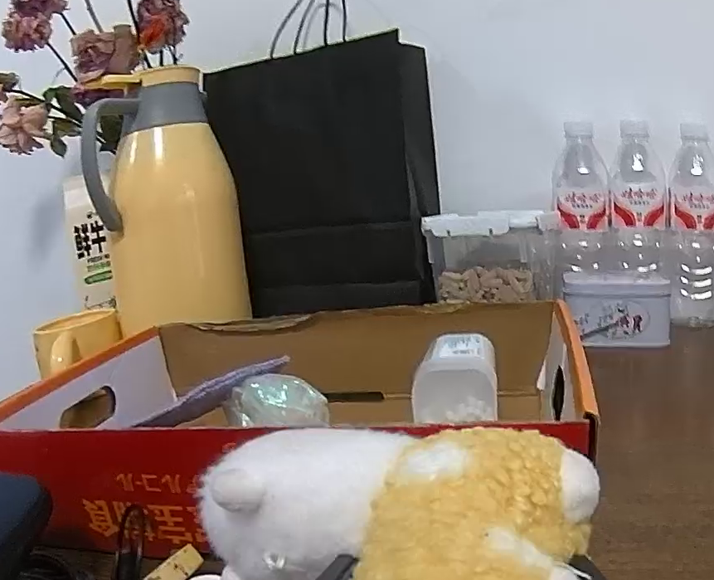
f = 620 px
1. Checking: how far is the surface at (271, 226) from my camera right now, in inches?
27.1
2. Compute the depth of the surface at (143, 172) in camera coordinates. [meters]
0.568
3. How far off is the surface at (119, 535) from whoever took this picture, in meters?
0.269
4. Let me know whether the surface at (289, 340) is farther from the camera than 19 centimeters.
Yes
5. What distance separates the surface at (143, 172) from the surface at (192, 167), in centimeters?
4.9
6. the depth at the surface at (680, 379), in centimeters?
44.5
